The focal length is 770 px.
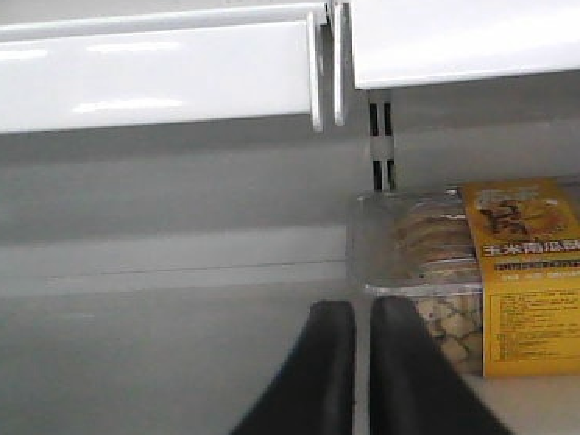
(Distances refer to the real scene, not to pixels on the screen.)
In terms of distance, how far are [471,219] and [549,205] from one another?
0.058 meters

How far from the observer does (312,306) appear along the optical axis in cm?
64.0

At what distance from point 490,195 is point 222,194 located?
222mm

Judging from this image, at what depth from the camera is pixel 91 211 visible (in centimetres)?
67.2

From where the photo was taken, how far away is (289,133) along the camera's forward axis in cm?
61.9

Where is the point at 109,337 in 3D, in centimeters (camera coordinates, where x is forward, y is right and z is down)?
(64.1, -14.2, 9.5)

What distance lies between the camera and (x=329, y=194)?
637 millimetres

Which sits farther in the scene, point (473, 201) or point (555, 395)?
point (473, 201)

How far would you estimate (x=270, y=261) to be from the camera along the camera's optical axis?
67.0 cm

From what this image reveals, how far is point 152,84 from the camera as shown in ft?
0.798

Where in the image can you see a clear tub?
[529, 275]

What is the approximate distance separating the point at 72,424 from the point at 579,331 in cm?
34.2

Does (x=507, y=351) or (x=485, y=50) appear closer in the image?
(x=485, y=50)

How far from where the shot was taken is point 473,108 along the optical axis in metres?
0.590

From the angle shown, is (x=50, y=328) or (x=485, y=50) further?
(x=50, y=328)

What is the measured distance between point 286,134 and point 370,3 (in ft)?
1.321

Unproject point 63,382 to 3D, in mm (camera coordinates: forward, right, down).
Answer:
(597, -165, 120)

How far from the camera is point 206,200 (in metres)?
0.654
